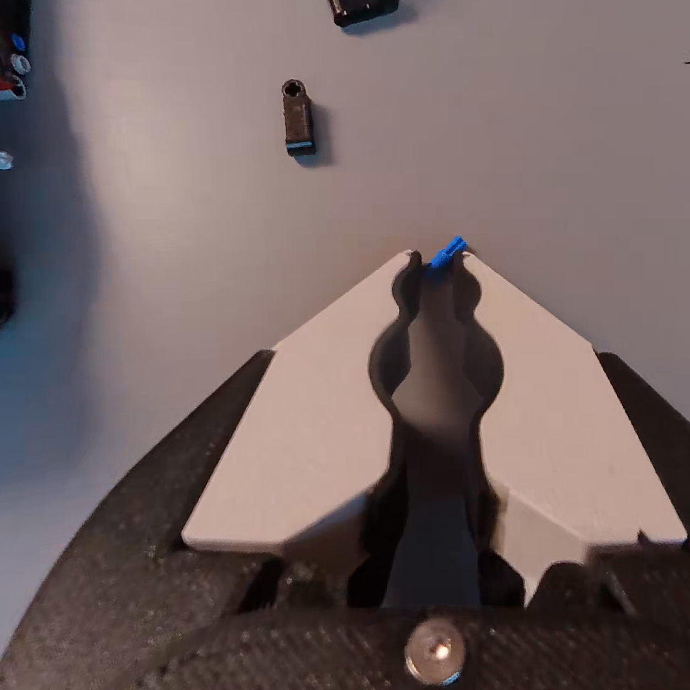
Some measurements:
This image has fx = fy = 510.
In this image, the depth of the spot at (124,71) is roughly 17.7 centimeters.
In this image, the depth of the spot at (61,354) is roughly 16.7 centimeters.
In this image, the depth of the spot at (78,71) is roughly 17.9 centimeters.
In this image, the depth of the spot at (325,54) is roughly 16.6 centimeters.
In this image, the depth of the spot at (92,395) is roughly 16.4 centimeters.
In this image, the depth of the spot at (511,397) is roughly 8.3 centimeters.
